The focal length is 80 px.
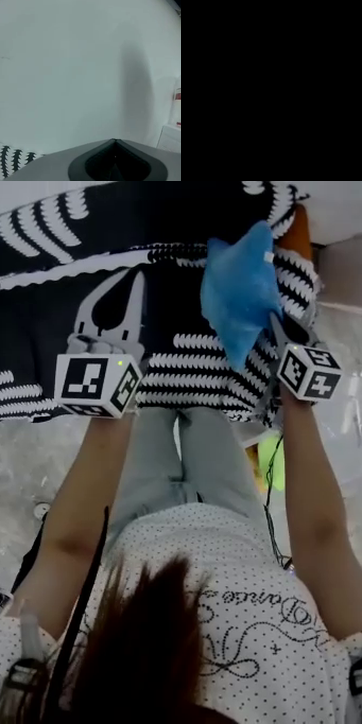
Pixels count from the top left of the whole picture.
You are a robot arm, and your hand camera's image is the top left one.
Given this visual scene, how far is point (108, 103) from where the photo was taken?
1.274 ft

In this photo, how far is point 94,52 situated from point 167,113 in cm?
73.6

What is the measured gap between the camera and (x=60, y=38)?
1.165ft

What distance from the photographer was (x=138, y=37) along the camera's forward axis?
0.435m

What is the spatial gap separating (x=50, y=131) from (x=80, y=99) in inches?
7.60

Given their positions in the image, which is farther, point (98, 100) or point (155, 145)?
point (155, 145)

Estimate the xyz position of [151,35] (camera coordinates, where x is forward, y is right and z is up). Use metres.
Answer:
(0.463, 0.432, 0.444)

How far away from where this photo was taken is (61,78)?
0.354m

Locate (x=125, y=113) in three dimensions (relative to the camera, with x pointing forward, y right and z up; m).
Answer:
(0.406, 0.187, -0.122)

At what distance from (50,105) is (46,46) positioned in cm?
25.2

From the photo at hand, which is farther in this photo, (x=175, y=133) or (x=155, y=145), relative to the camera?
(x=155, y=145)

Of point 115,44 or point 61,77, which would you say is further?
point 115,44

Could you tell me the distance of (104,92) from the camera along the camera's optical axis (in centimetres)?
38.6

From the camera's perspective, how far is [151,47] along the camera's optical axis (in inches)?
17.95

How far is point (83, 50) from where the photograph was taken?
37.3 centimetres

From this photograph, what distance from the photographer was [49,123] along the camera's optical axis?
33.5 centimetres

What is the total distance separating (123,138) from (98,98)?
279 mm

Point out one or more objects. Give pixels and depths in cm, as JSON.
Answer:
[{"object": "bare white wall", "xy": [47, 43], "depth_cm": 34.5}]
